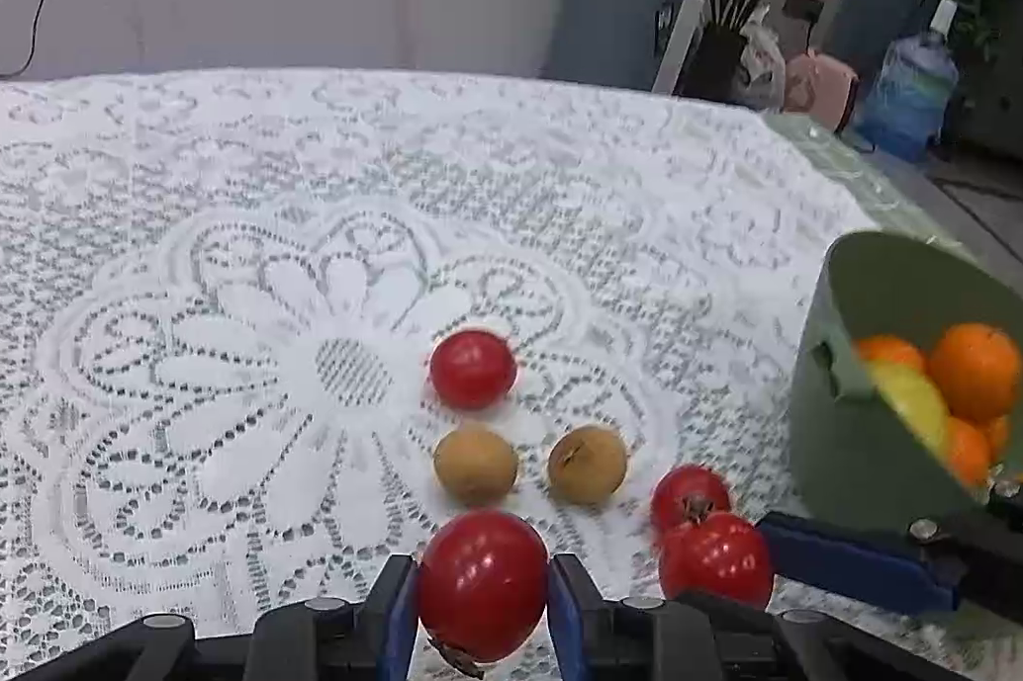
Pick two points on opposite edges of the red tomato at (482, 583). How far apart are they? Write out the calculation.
Actual span ~ 3.1 cm
Opposite edges: (444, 525), (522, 645)
Span in the image = sqrt((522 - 444)**2 + (645 - 525)**2) = 143 px
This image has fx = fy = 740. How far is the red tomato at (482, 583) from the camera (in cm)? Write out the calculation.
Distance from the camera = focal length * actual span / span in the image = 740 * 3.1 / 143 = 16.0 cm
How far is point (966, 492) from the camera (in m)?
0.184
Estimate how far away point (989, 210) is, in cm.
205.4
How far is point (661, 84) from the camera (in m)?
1.770
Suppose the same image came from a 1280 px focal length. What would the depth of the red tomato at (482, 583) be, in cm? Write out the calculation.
Distance from the camera = focal length * actual span / span in the image = 1280 * 3.1 / 143 = 27.7 cm
